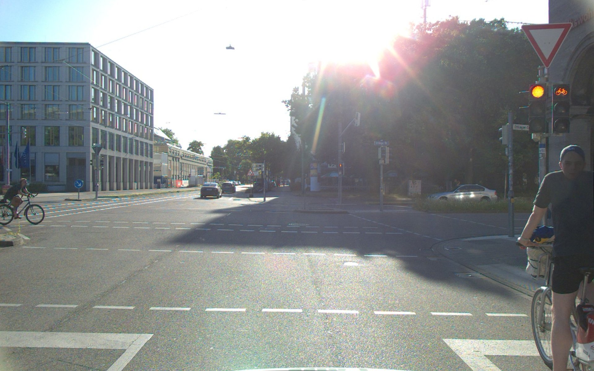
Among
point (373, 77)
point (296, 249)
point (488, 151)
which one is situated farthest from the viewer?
point (373, 77)

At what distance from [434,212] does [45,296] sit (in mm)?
19752

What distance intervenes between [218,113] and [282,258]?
154ft

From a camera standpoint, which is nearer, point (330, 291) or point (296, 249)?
point (330, 291)

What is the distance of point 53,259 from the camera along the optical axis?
9.89 metres

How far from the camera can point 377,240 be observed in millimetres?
14149

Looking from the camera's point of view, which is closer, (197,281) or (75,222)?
(197,281)

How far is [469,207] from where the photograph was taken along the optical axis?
968 inches

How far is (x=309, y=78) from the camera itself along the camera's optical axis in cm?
5108

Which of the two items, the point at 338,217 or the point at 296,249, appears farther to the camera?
the point at 338,217

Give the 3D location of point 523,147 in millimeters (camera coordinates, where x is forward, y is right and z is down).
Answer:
(42703, 18928, -2849)

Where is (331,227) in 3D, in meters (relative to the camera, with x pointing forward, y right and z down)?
(17.93, 1.07, 1.53)

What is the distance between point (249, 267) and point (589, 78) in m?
10.6

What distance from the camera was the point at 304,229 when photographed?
16.9 metres

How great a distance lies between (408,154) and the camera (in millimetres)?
46871

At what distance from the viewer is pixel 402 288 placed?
781 cm

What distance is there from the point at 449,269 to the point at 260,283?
3.88 meters

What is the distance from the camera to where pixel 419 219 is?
69.4 ft

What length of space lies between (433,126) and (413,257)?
33436 millimetres

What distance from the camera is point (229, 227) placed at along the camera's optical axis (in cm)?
1711

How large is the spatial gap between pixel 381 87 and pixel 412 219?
80.6 feet

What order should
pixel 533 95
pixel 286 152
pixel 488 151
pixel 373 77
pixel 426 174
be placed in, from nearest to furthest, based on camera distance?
pixel 533 95
pixel 488 151
pixel 373 77
pixel 426 174
pixel 286 152

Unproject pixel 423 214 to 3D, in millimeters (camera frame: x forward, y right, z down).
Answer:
(23280, 5698, 1421)
